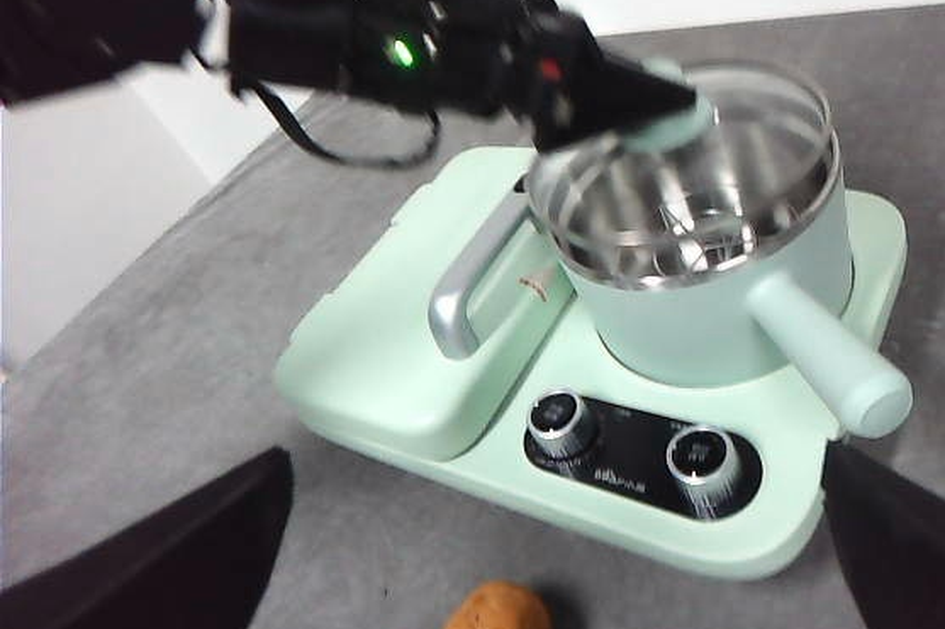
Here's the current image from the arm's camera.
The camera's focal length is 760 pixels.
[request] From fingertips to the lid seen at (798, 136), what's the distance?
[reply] ~319 millimetres
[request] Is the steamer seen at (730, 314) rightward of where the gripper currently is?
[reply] yep
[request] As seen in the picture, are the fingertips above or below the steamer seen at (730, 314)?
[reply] below
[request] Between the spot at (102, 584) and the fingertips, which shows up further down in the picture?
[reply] the spot at (102, 584)
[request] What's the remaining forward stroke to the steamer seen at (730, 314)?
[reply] ~232 millimetres
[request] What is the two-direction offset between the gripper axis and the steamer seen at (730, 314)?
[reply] right by 83 millimetres, down by 73 millimetres
